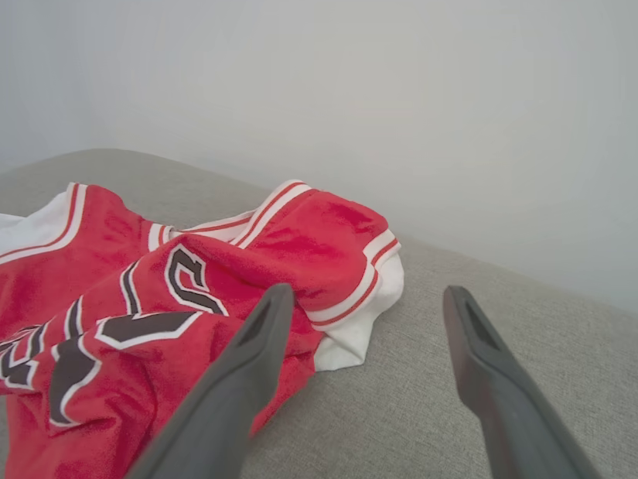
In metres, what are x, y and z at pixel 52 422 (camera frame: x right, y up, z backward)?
(-0.111, -0.077, -0.164)

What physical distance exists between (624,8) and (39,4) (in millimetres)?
999

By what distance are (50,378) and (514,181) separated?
18.94 inches

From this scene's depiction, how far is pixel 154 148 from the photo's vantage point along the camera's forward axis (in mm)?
834

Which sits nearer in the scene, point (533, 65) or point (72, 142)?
point (533, 65)

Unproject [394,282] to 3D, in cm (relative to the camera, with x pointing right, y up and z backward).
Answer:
(5.1, -2.9, -25.0)

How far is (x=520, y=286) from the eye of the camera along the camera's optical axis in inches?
12.26

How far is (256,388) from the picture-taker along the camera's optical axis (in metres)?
0.081

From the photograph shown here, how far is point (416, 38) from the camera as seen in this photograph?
44.8 cm

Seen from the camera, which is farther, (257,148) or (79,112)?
(79,112)

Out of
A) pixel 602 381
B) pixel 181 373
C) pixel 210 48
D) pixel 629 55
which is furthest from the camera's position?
pixel 210 48

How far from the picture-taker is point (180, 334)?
168 millimetres

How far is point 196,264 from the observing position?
8.31 inches

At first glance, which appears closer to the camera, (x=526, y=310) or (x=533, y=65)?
(x=526, y=310)

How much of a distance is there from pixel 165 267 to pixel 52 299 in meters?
0.123

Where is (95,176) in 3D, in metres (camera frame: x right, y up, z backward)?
(-0.297, 0.084, -0.547)

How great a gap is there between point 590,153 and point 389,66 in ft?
0.856

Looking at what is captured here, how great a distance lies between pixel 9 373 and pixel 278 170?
0.517 m

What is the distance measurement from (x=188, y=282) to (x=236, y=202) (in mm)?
265

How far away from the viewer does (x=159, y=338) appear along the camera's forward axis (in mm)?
167

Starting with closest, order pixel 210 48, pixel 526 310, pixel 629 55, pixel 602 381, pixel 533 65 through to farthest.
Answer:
pixel 602 381
pixel 526 310
pixel 629 55
pixel 533 65
pixel 210 48

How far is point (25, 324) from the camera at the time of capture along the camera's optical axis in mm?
251

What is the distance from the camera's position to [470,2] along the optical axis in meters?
0.401
